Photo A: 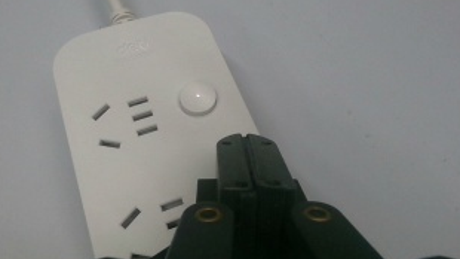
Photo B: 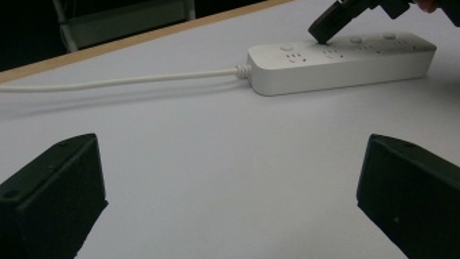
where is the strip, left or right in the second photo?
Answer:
Right
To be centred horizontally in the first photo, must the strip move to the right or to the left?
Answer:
Right
